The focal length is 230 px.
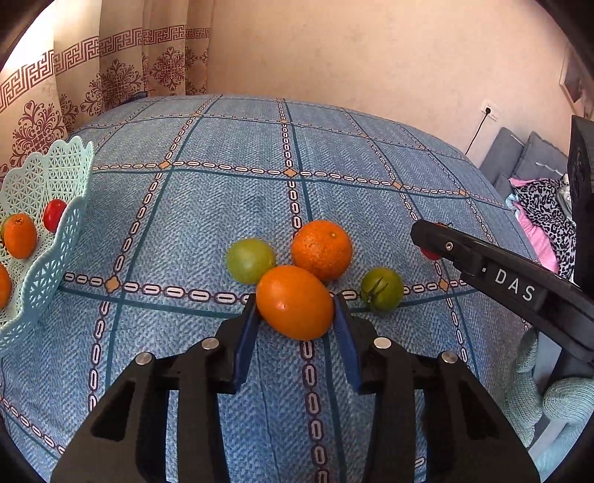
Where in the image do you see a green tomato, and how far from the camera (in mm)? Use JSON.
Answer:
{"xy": [382, 289], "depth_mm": 128}

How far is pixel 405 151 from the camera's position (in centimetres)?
31.8

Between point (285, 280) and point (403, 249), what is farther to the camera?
point (403, 249)

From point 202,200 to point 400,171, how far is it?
9.39 inches

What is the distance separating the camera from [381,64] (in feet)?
2.473

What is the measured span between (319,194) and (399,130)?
326 millimetres

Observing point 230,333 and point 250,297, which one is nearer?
point 230,333

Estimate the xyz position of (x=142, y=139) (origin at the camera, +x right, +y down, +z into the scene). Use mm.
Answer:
(-186, -128, 213)

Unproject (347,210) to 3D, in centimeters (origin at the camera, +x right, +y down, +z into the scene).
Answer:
(4.8, -3.1, 20.2)

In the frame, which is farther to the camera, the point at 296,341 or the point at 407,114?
the point at 407,114

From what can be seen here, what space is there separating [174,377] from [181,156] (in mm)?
210

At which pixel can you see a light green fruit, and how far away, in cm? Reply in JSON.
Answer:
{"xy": [250, 260], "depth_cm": 12.3}

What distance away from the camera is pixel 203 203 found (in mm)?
171

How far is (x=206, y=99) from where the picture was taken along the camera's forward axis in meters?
0.340

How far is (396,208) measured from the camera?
0.216m

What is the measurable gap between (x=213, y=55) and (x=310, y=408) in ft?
3.791

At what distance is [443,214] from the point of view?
23.1 centimetres

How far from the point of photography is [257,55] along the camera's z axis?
73.1 cm

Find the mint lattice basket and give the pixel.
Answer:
(48,230)

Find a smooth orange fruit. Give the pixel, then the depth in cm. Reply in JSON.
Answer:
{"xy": [294, 302], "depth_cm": 10.5}

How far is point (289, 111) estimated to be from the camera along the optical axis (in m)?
0.339
